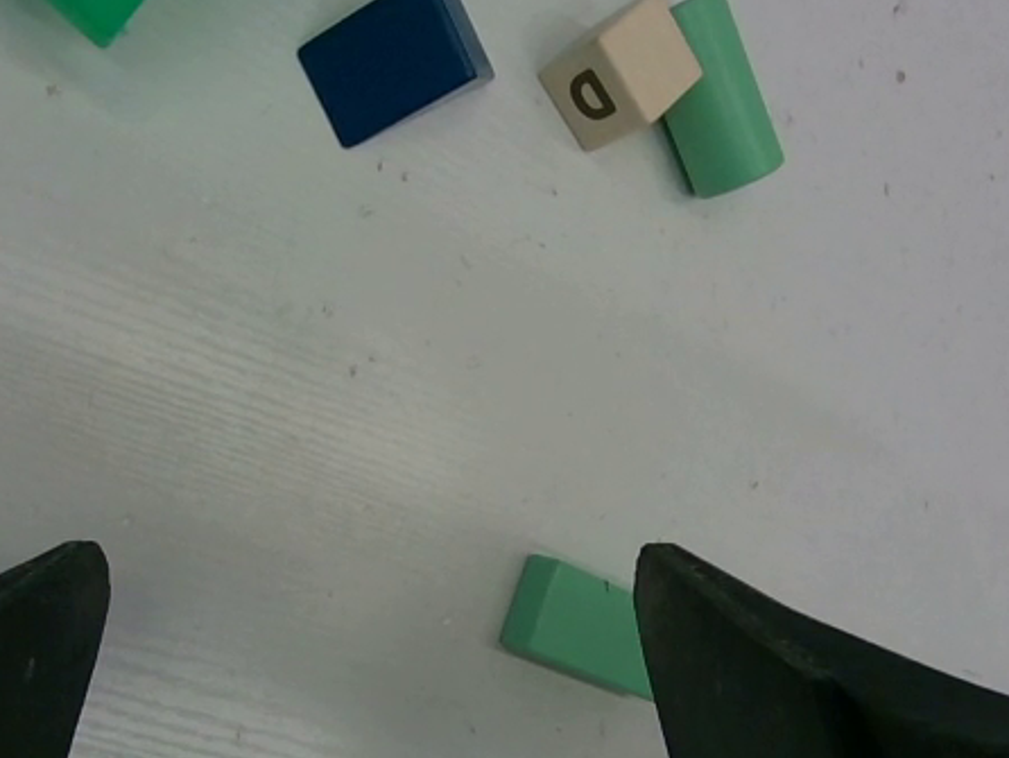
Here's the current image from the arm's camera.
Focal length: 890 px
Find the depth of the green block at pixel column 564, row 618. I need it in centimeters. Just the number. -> 26.3
